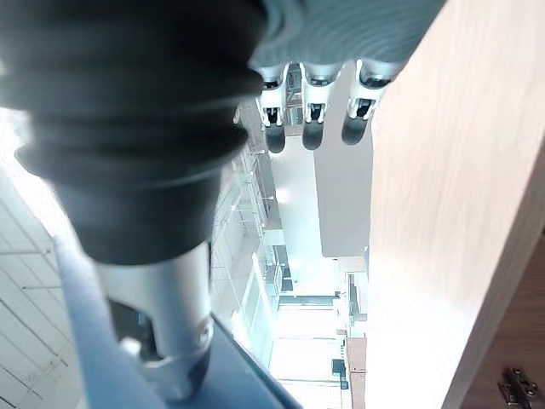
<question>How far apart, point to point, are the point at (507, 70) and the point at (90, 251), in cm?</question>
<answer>Just about 12.8 centimetres.</answer>
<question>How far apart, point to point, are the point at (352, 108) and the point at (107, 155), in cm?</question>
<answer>Just about 12.6 centimetres.</answer>
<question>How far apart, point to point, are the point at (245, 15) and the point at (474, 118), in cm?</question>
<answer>Just about 10.0 centimetres.</answer>
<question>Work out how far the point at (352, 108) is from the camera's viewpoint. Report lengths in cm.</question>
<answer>It's about 14.0 centimetres away.</answer>
